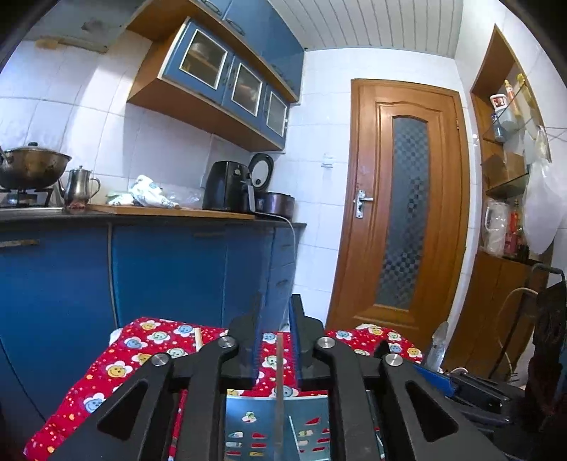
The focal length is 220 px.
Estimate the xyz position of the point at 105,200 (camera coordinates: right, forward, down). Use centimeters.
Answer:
(-77.8, 74.3, -18.9)

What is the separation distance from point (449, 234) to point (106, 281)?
165.0 centimetres

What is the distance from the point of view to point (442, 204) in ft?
3.562

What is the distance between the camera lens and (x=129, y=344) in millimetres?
264

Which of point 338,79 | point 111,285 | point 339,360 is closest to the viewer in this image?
point 339,360

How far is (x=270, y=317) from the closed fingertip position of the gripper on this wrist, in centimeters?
125.5

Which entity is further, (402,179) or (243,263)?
(402,179)

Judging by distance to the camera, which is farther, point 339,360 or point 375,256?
point 375,256

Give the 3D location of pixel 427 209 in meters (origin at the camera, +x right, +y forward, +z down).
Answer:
(0.935, 1.132, -0.208)

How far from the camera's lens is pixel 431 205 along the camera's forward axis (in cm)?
112.1

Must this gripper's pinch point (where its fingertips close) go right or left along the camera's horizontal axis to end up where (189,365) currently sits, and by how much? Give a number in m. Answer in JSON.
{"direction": "left", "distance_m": 0.034}

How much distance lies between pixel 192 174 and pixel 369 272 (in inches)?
49.39

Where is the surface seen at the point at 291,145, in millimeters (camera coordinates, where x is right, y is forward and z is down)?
(92, 1519, -728)

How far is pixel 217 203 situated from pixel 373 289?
108.2cm

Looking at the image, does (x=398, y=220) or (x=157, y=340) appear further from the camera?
(x=398, y=220)

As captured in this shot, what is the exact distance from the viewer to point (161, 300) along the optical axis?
583 millimetres

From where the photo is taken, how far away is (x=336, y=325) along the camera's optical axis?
55.71 inches

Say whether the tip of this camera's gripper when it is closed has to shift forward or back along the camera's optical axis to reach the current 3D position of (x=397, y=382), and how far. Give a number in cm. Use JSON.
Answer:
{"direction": "back", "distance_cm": 7.6}

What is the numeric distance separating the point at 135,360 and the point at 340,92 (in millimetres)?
1823

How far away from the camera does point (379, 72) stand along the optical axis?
1166 millimetres

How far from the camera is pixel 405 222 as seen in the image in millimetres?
1206

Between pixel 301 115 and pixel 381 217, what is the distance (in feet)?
3.159

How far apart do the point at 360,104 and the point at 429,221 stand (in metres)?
0.936

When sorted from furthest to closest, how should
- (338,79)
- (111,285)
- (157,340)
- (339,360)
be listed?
(338,79) > (111,285) > (157,340) > (339,360)

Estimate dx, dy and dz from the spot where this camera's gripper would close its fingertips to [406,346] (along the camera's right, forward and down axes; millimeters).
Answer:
(269, 237, 183)

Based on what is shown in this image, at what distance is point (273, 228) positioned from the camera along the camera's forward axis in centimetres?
115.2

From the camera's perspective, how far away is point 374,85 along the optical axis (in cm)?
119.0
